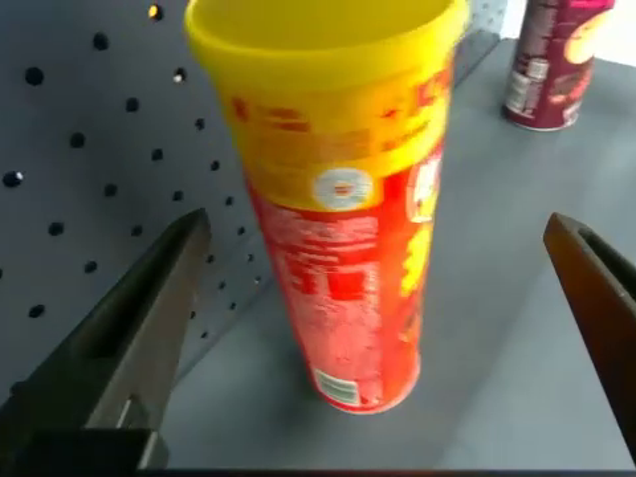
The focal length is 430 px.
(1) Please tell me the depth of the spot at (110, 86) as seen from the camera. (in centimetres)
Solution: 17.0
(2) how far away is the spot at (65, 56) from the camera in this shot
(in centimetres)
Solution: 15.5
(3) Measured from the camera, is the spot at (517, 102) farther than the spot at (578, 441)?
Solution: yep
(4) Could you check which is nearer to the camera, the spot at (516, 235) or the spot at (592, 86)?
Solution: spot at (516, 235)
